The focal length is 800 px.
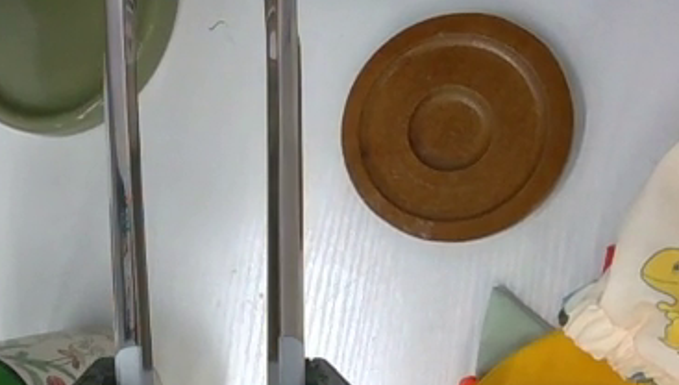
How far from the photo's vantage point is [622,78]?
0.391 meters

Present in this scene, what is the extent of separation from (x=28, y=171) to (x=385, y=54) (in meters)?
0.236

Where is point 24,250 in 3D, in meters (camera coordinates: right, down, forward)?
(-0.201, 0.036, 0.487)

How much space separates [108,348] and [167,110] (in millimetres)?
141

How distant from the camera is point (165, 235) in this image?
457 millimetres

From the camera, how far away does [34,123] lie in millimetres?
466

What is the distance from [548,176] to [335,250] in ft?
0.364

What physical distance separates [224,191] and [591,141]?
7.40 inches

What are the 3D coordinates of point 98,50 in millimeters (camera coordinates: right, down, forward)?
(-143, -84, 468)

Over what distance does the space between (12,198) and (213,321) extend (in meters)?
0.162

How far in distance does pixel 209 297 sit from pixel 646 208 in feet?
0.758

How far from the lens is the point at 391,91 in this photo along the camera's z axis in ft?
1.357

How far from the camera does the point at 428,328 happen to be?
1.344 ft

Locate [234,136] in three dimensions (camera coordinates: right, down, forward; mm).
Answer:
(-60, -31, 447)

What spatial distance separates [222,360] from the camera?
0.442 meters

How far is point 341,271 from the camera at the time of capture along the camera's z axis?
425mm

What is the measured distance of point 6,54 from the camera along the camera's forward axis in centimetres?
48.2

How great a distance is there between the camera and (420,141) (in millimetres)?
411
